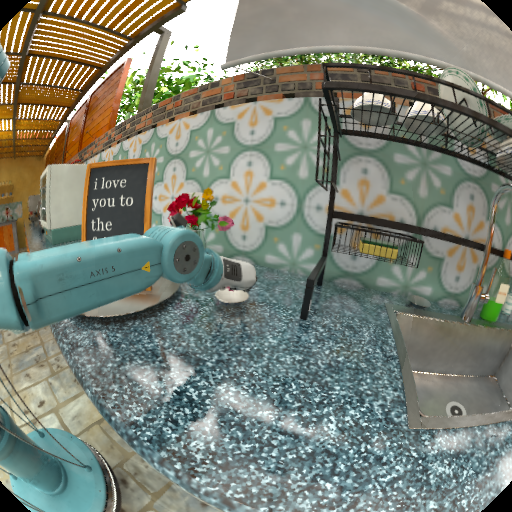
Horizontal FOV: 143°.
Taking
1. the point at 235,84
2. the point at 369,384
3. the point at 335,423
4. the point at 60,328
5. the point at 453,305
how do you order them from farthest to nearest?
the point at 235,84 > the point at 453,305 > the point at 60,328 > the point at 369,384 > the point at 335,423

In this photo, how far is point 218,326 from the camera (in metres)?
0.37

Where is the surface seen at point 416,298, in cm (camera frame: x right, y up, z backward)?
(50.1, -13.3, -49.5)

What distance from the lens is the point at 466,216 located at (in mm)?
394

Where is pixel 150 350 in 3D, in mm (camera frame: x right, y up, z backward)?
(-167, -150, -272)

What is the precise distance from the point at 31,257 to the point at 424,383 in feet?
2.68

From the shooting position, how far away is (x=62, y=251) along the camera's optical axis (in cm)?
12.3

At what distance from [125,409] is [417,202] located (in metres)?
0.79

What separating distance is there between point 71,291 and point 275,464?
24.6 centimetres

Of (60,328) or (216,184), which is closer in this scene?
(60,328)

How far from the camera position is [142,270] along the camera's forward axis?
18.6cm

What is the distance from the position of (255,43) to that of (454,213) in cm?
84.2

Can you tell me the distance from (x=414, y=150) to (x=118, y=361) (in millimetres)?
864

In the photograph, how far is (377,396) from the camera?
0.20 m

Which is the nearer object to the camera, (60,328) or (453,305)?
(60,328)

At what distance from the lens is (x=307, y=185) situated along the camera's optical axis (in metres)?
0.61

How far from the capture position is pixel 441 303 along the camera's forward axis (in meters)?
0.47

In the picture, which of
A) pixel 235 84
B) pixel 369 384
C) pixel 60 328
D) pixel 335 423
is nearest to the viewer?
pixel 335 423

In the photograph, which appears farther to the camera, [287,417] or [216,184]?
[216,184]

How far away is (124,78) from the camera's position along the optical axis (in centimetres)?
103.7

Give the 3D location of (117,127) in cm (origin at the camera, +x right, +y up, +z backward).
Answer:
(-100.4, 93.2, -104.4)

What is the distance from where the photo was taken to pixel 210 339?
0.33m

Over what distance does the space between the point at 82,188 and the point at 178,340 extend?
3.821 feet
